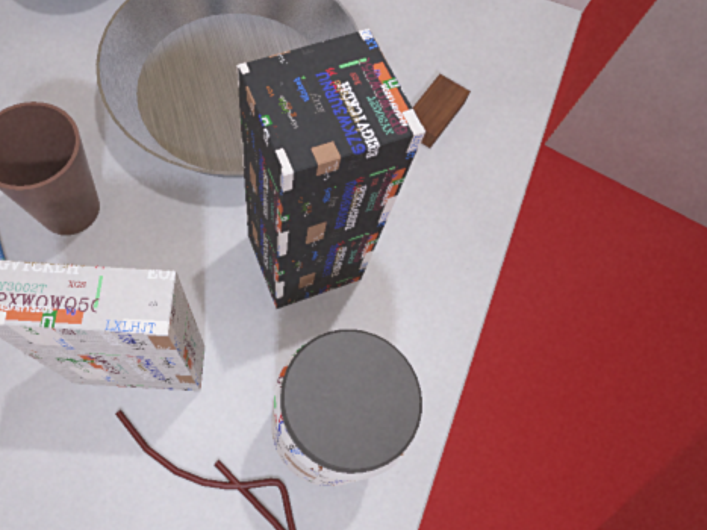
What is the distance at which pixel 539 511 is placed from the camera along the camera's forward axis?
1.042m

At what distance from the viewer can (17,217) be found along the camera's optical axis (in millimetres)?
472

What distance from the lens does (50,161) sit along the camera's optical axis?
1.502 feet

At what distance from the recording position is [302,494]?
424mm

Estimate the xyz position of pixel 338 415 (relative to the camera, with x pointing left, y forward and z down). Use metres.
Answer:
(0.009, 0.311, 0.081)

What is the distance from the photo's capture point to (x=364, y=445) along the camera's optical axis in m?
0.307

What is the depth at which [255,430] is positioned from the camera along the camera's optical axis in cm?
43.6

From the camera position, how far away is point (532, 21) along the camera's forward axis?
0.632 meters

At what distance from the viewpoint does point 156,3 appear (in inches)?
21.33

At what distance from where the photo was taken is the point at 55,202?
41.0 centimetres
